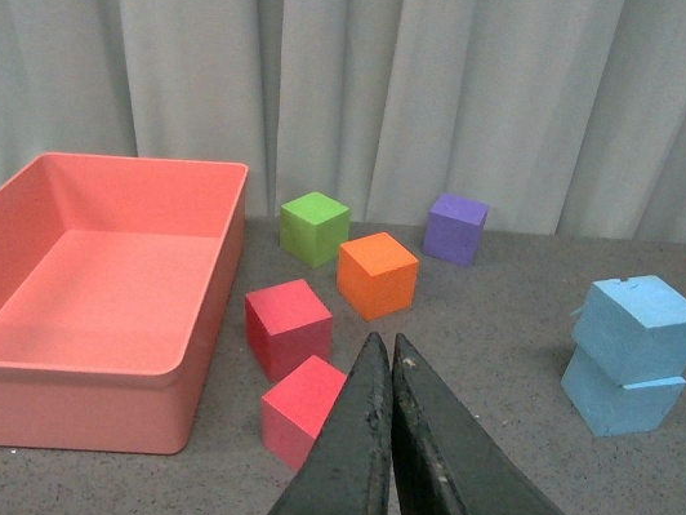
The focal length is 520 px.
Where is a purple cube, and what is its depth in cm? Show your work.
Location: (457, 217)
Edge pixels: (445, 259), (463, 197)
Size in pixels = sqrt((463 - 445)^2 + (259 - 197)^2) = 65 px
Real size ≈ 8.0 cm
Distance = focal length * real size / size in pixels = 520 * 8.0 / 65 = 64.0 cm
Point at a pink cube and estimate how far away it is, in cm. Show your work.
Location: (297, 405)
Edge pixels: (272, 452), (319, 358)
Size in pixels = sqrt((319 - 272)^2 + (452 - 358)^2) = 105 px
Real size ≈ 8.0 cm
Distance = focal length * real size / size in pixels = 520 * 8.0 / 105 = 39.6 cm
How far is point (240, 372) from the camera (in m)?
0.470
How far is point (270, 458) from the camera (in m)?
0.396
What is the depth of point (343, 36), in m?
0.586
